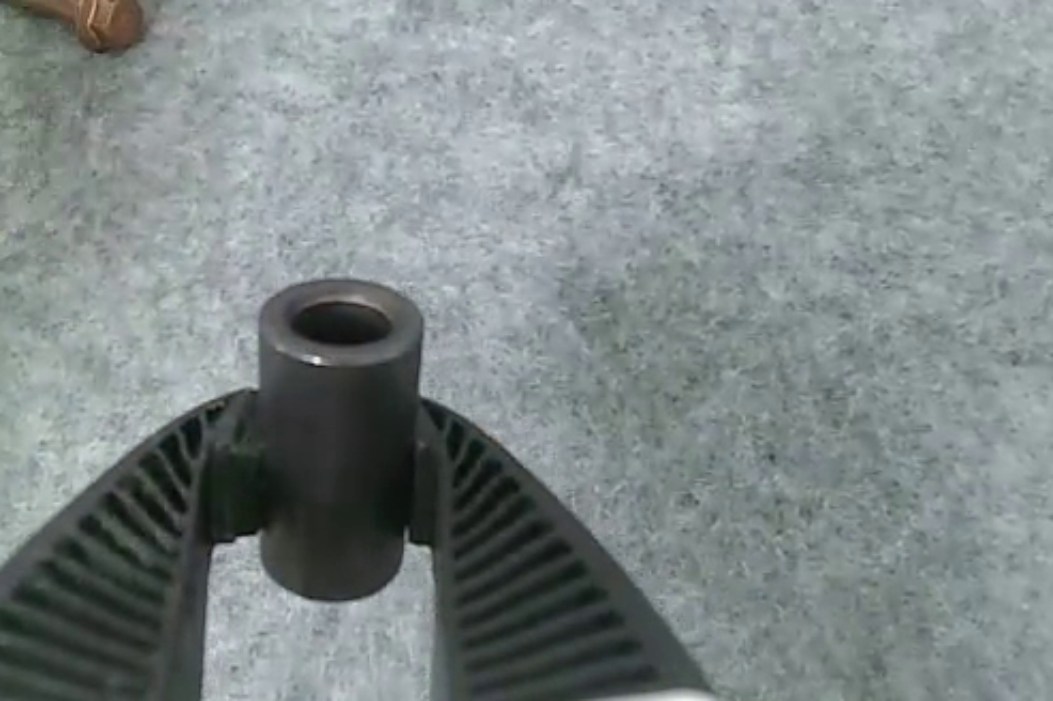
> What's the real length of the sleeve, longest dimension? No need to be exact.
41 mm.
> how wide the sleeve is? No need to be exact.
18 mm.
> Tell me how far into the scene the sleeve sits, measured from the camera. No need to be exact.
110 mm.
